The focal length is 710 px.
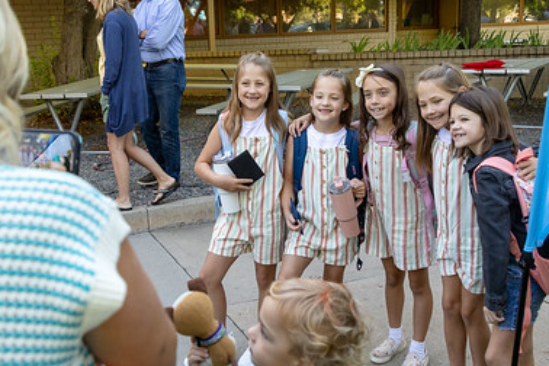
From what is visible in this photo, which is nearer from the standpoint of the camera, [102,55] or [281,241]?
[281,241]

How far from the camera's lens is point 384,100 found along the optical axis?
3.48m

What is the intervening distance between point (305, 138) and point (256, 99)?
32 centimetres

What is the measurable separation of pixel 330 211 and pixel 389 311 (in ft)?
2.23

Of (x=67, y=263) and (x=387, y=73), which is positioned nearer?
(x=67, y=263)

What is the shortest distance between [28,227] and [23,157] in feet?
2.14

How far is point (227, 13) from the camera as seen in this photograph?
16.5 meters

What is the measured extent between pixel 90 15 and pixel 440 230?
8410mm

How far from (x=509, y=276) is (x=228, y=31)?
14357 mm

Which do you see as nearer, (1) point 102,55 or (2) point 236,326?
(2) point 236,326

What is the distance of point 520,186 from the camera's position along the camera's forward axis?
2.67 metres

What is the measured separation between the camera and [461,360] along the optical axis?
345 cm

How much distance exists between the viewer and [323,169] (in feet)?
11.9

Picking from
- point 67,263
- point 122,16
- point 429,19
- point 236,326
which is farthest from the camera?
point 429,19

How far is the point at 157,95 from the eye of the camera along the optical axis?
6926 millimetres

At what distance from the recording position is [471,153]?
2.97 metres

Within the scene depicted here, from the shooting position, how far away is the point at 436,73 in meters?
3.29

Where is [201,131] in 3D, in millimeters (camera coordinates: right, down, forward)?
(-1058, -741, 10191)

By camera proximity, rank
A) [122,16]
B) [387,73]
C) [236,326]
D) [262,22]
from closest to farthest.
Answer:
1. [387,73]
2. [236,326]
3. [122,16]
4. [262,22]

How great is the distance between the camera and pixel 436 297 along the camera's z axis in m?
4.71

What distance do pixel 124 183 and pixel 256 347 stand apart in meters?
4.35

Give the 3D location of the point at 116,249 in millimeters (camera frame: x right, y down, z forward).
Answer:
(-231, 97, 1020)

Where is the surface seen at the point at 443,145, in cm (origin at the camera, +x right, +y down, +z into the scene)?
(75, -16, 328)
